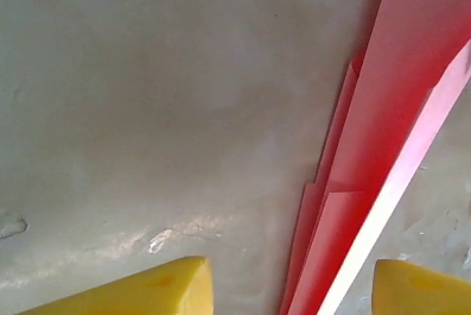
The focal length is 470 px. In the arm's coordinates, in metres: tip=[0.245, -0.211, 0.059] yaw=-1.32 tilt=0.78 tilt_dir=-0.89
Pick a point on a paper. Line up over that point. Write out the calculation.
Paper: at (440, 17)
Going straight down, the gripper lands at: (178, 214)
Gap right in the picture ≈ 0.120 m
Gap up in the picture ≈ 0.056 m
Picture right, in the arm's axes = (cos(yaw), sin(yaw)) = (cos(-1.32), sin(-1.32)) = (0.248, -0.969)
Picture up, in the arm's axes = (-sin(yaw), cos(yaw)) = (0.969, 0.248)
Move = gap right × picture right + gap up × picture up = 0.120 × (0.248, -0.969) + 0.056 × (0.969, 0.248) = (0.084, -0.102) m
New position = tip + move = (0.245, -0.211) + (0.084, -0.102) = (0.329, -0.313) m
Distance to move = √(0.084² + (-0.102)²) = 0.132 m
Lined up already (within 0.02 m)? 0.132 ≥ 0.02, so no
